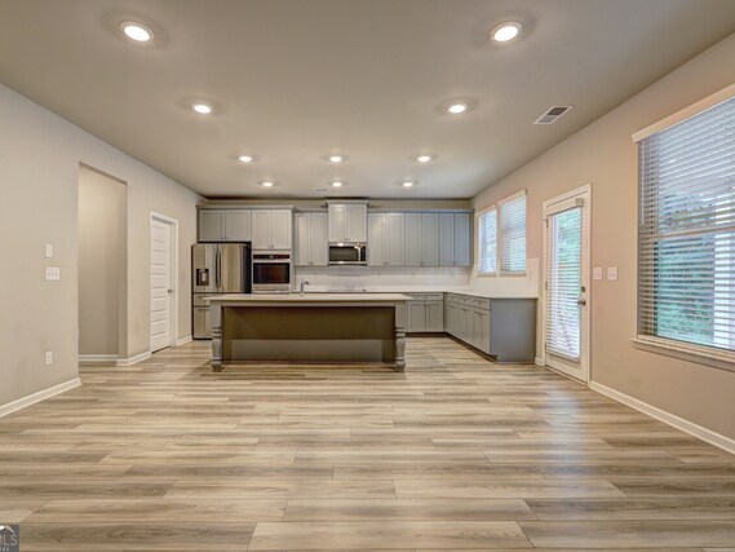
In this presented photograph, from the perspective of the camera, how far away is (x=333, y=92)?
3.33m

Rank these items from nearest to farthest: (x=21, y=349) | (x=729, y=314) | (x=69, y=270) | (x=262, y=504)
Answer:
1. (x=262, y=504)
2. (x=729, y=314)
3. (x=21, y=349)
4. (x=69, y=270)

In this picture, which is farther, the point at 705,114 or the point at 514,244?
the point at 514,244

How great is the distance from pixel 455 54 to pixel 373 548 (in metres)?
3.07

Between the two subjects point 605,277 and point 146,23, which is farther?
point 605,277

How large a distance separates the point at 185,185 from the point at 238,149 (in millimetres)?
2536

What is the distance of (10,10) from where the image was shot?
7.29 ft

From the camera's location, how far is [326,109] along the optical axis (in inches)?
144

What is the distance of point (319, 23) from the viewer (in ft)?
7.96

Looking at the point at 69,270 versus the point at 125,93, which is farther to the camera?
the point at 69,270

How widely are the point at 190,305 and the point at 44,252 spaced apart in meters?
3.45

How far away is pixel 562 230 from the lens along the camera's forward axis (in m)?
4.84

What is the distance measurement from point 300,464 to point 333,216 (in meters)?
5.78

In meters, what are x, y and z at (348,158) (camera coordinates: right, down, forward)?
(-0.27, -1.60, 5.21)

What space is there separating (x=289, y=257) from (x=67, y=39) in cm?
519

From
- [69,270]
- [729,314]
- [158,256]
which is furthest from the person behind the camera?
[158,256]

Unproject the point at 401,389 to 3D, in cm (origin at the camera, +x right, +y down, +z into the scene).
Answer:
(35, 121, 410)

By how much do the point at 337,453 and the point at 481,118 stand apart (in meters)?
3.40

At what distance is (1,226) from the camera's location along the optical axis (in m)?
3.13

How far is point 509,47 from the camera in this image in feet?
8.92

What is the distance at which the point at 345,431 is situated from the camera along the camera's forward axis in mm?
2966

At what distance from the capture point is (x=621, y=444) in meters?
2.84

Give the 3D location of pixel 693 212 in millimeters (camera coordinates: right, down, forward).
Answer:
(2485, -485, 3050)
